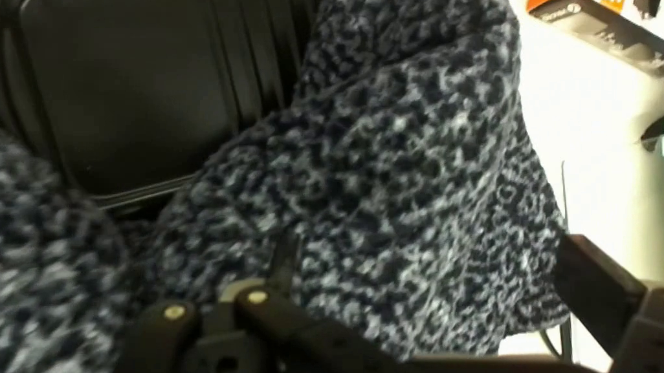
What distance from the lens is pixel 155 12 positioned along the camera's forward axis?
0.954 feet

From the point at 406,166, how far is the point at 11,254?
0.523 feet

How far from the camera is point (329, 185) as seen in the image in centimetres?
21.1

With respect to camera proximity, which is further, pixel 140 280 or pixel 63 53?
pixel 63 53

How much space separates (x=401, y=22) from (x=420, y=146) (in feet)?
0.276

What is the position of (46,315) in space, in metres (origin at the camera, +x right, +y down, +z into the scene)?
(-0.107, 0.049, 0.180)

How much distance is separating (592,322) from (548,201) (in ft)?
0.758

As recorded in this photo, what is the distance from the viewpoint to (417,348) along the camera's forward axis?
0.808 ft

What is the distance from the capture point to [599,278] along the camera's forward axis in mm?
131

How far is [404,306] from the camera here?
0.725 feet

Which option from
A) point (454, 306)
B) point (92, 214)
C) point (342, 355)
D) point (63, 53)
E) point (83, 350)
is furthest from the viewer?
point (454, 306)

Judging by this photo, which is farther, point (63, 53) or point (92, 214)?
point (63, 53)

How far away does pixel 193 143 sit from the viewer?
0.302 metres

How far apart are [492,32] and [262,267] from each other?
14.9cm

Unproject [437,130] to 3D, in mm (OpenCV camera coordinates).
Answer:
(46, -24, 207)

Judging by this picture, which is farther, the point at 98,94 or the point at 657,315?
the point at 98,94

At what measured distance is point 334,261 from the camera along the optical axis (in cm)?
21.7

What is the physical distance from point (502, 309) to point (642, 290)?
0.752 ft

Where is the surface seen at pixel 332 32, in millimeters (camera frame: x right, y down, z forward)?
(0, -88, 273)

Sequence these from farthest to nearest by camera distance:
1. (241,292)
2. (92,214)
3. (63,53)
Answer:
(63,53) > (92,214) > (241,292)

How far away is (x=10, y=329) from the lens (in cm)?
17.7

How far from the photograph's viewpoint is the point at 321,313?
215 millimetres
